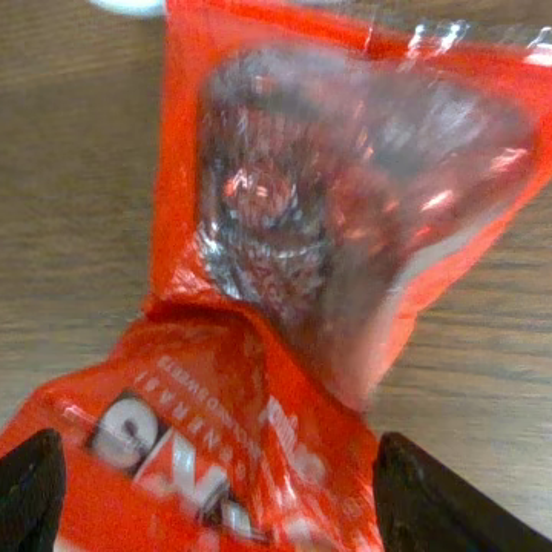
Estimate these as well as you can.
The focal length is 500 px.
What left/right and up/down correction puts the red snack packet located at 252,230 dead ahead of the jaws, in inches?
Right 0.3 inches, up 1.3 inches.

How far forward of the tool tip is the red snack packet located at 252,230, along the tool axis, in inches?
1.5 inches.

